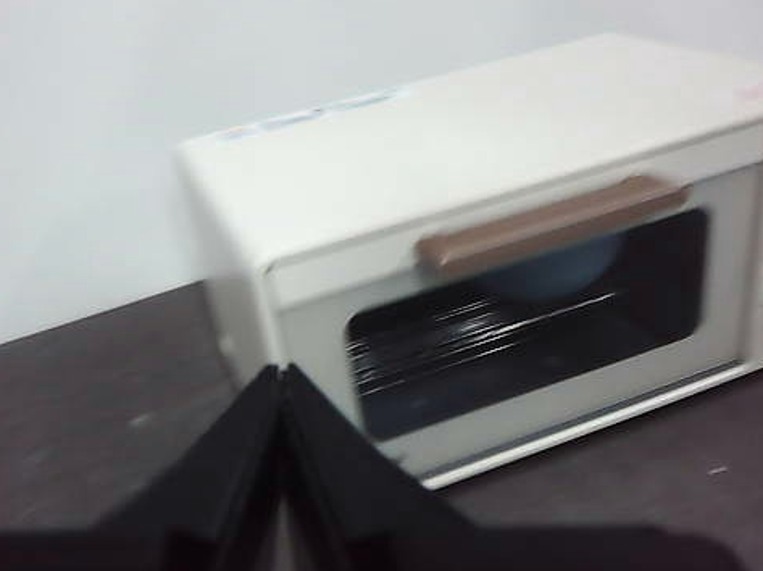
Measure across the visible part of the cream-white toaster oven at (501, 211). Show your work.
True size ≈ 27.9 cm
Edge pixels: (466, 69), (560, 441)
Size in pixels = √((560 - 466)² + (441 - 69)²) = 384 px
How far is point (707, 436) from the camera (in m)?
0.47
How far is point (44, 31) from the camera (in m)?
0.62
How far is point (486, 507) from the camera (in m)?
0.45
